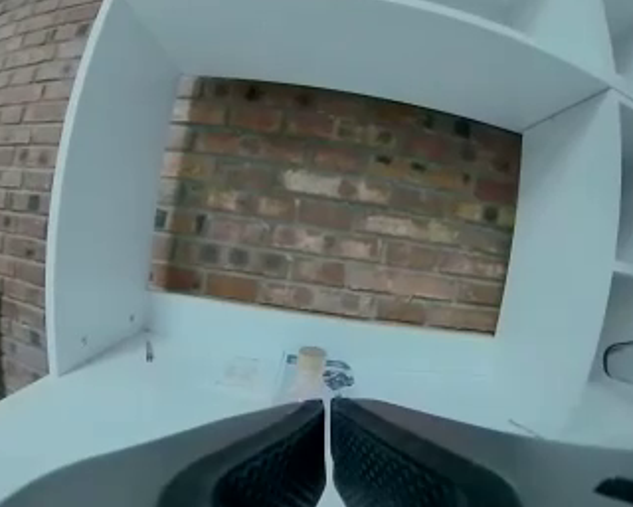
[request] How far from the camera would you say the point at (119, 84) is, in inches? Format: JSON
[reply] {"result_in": 13.5}
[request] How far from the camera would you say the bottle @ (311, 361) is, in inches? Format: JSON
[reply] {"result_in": 12.0}
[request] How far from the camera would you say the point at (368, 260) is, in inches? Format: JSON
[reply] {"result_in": 23.8}
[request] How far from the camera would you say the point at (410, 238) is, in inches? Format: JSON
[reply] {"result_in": 23.7}
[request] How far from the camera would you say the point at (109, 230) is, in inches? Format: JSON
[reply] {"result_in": 15.5}
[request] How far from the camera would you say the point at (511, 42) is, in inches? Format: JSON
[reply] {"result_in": 11.4}
